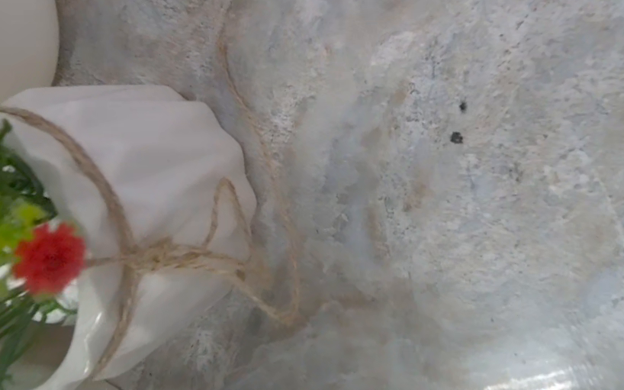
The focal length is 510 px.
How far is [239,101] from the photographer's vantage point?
0.703ft

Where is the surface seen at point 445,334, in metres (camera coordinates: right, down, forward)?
(0.053, 0.051, 0.202)

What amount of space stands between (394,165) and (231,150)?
66mm

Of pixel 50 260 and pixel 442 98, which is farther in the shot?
pixel 442 98

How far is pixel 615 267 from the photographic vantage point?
0.173 meters

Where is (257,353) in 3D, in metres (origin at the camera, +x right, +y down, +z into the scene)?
(-0.024, 0.065, 0.237)

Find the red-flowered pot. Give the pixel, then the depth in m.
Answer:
(153,195), 0.164 m

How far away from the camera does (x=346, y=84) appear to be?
0.646 ft

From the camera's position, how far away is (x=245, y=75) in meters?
0.212

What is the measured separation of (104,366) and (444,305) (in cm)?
12.0

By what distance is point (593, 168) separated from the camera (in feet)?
0.556

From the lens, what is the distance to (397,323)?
0.209m

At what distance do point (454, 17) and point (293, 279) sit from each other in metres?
0.118

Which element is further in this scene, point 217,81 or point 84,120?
point 217,81

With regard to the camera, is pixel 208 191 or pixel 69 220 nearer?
pixel 69 220

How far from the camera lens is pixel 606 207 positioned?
17.0cm

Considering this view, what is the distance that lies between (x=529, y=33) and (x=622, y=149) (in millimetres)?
48

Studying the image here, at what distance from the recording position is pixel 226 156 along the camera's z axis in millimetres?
204
